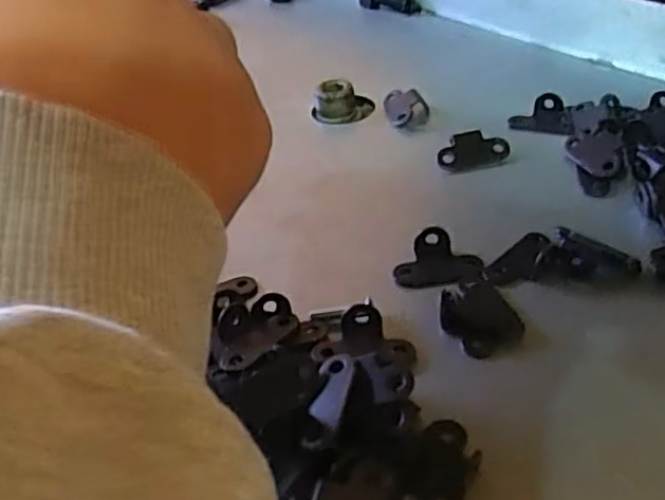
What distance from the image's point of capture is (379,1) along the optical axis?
0.431 m

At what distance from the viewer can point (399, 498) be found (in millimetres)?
170

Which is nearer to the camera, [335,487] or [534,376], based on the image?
[335,487]

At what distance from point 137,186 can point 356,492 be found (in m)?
0.087

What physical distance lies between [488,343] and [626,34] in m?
0.188

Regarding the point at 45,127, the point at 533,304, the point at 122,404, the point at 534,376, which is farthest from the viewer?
the point at 533,304

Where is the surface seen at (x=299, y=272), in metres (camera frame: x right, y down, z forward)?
(-0.011, 0.008, 0.246)

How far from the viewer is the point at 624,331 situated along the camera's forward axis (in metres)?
0.204

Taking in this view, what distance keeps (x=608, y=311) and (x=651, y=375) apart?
2.7cm

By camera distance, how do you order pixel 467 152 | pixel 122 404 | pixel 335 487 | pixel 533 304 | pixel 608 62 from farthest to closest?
1. pixel 608 62
2. pixel 467 152
3. pixel 533 304
4. pixel 335 487
5. pixel 122 404

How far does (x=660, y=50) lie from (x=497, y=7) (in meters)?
0.092

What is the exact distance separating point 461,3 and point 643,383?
0.872 ft

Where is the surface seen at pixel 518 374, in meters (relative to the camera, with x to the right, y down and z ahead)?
(0.051, 0.034, 0.197)

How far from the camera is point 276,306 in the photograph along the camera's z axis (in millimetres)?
220

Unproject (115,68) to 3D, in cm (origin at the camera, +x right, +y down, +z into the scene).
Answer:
(-4.4, -3.7, 14.5)

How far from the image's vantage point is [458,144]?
285 millimetres

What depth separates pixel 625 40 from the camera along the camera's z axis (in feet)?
1.056

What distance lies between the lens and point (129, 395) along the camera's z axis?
9.8cm

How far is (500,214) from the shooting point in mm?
259

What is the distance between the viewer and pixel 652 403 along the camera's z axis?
0.602ft

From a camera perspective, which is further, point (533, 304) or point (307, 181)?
point (307, 181)

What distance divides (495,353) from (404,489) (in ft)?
0.168

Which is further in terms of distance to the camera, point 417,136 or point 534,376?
point 417,136
